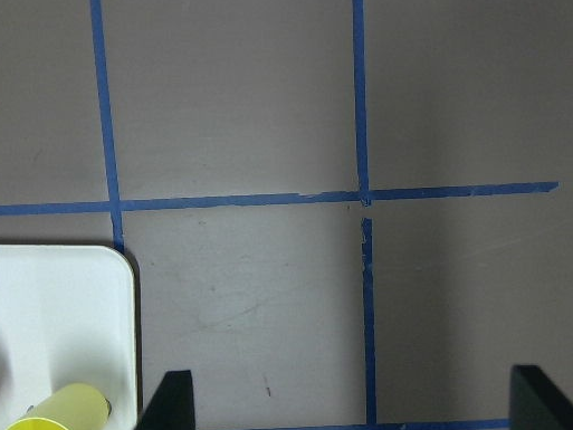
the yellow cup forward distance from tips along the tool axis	10.6 in
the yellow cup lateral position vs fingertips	8.8 in left
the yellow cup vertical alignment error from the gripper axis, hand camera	6.8 in down
